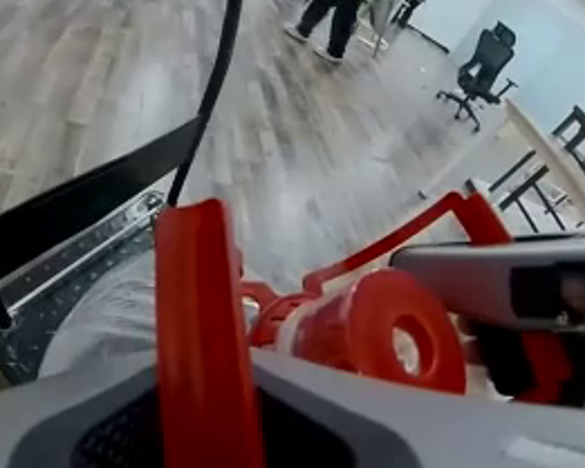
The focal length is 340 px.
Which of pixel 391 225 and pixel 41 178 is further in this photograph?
pixel 391 225

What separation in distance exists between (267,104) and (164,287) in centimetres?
184.9

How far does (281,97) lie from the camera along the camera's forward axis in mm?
1900

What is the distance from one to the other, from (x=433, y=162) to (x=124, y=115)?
87.23 inches

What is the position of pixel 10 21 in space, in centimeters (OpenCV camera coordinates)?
(-134.7, -104.5, 106.6)

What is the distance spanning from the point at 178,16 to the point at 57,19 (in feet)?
2.83

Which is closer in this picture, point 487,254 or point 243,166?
point 487,254

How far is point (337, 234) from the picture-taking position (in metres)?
1.47

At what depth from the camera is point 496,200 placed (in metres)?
2.46

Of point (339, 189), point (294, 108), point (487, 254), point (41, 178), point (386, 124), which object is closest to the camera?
point (487, 254)

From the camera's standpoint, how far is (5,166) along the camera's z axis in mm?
777

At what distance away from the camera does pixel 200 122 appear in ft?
2.00

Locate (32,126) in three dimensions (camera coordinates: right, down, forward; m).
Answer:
(-0.889, -0.361, 0.898)

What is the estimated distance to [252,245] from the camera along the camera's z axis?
118.5 centimetres

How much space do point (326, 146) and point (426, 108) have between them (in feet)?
6.84

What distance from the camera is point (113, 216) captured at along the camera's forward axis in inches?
30.12

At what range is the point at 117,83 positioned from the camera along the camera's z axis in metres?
1.24

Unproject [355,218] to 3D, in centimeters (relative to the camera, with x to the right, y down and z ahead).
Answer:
(29.0, -6.9, 160.5)

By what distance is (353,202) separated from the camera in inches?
65.54

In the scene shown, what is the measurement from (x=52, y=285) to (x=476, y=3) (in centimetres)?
788.9

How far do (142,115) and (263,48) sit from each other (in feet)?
4.54

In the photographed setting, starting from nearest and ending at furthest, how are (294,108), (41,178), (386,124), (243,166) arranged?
(41,178) < (243,166) < (294,108) < (386,124)

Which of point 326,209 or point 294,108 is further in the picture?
point 294,108
